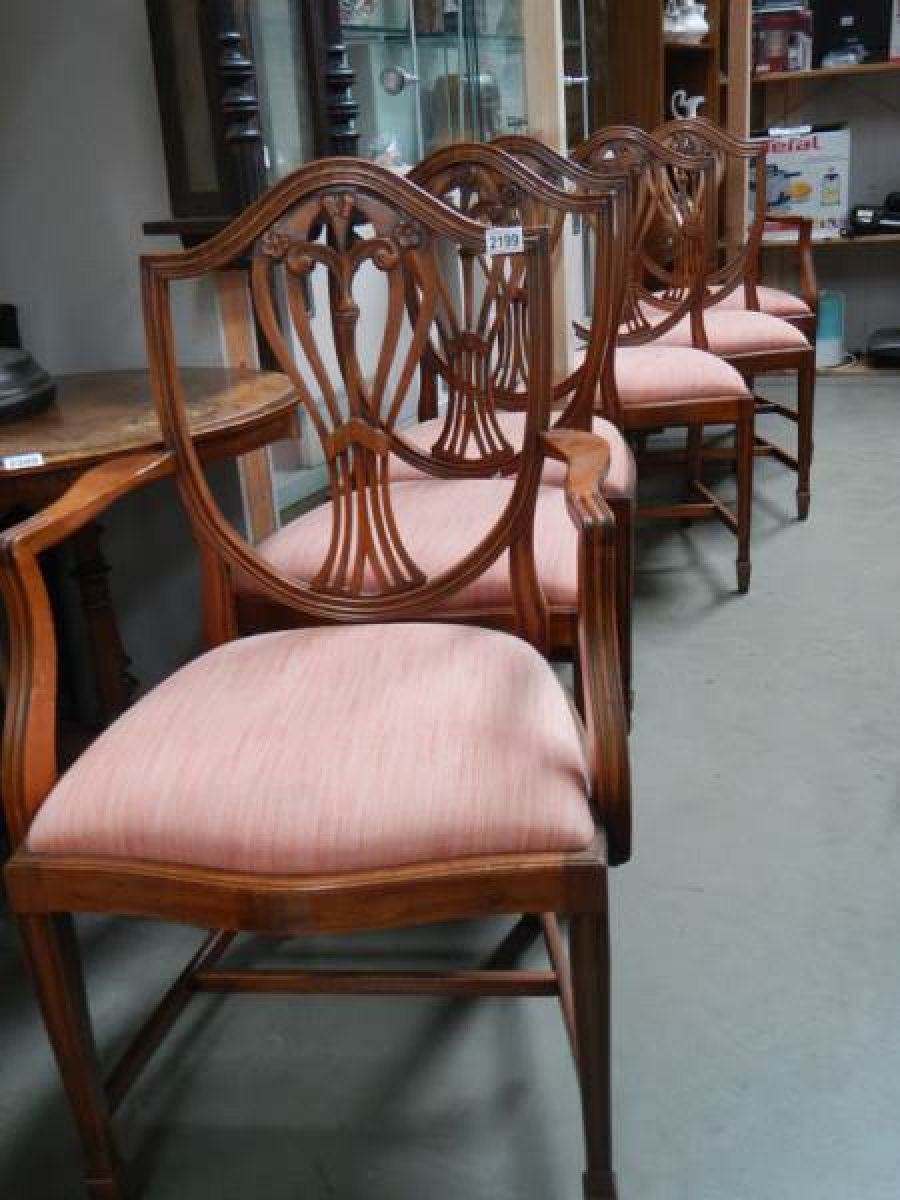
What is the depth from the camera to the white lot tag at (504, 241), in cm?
112.2
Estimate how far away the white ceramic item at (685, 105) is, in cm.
397.3
